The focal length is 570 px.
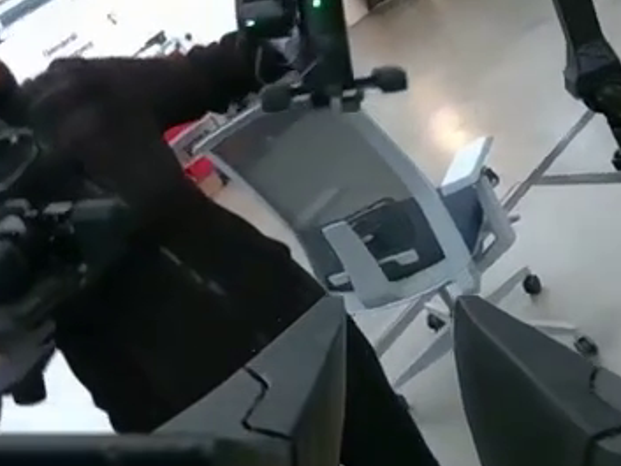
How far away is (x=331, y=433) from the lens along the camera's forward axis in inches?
3.32

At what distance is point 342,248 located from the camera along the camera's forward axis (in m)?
1.55

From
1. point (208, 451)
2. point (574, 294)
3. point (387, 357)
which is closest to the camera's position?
point (208, 451)

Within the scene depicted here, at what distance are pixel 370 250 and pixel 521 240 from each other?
3.589ft

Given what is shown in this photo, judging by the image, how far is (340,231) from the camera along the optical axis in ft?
5.03

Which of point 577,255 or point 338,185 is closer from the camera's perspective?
point 338,185

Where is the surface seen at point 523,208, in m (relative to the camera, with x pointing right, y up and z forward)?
(0.970, 0.112, 2.539)

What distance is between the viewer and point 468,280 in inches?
57.64

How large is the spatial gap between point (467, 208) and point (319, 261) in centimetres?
43.6

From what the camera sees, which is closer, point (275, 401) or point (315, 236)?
point (275, 401)

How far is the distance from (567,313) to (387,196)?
0.84 m

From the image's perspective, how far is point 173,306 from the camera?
700mm

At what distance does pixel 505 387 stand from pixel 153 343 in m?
0.66

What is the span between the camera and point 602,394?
2.57 inches

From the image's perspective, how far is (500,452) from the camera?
8.2cm

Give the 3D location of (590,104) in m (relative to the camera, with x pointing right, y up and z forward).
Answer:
(0.348, 0.160, 0.685)

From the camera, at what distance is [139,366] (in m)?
0.70

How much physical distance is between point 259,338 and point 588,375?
2.206 ft

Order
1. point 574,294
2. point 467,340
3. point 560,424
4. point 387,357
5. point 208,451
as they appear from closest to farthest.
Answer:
point 208,451, point 560,424, point 467,340, point 574,294, point 387,357

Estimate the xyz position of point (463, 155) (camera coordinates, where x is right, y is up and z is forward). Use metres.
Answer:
(0.411, 0.207, 1.502)

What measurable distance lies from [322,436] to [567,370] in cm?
3.3

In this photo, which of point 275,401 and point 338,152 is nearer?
point 275,401

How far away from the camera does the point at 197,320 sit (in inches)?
27.77
